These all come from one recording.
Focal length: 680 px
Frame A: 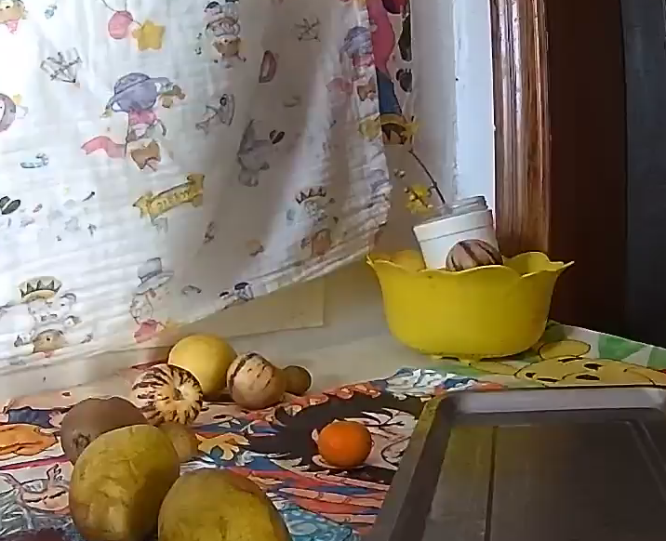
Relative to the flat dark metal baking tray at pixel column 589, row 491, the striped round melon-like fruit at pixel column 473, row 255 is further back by 28.4 centimetres.
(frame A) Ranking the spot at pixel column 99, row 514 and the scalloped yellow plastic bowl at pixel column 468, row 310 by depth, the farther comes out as the scalloped yellow plastic bowl at pixel column 468, row 310.
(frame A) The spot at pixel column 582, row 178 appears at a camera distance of 87.8 centimetres.
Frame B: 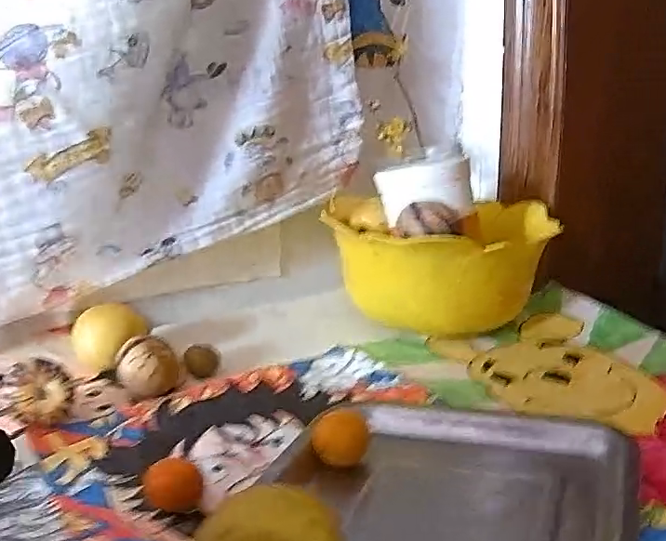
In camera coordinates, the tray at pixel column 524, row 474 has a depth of 38.5 centimetres.
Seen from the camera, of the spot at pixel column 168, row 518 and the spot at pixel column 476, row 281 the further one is the spot at pixel column 476, row 281.
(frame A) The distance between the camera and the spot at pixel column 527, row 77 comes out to 82.0 centimetres.
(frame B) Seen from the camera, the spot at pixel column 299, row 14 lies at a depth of 62.1 centimetres.
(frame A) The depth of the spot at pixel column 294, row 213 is 72.0 centimetres.
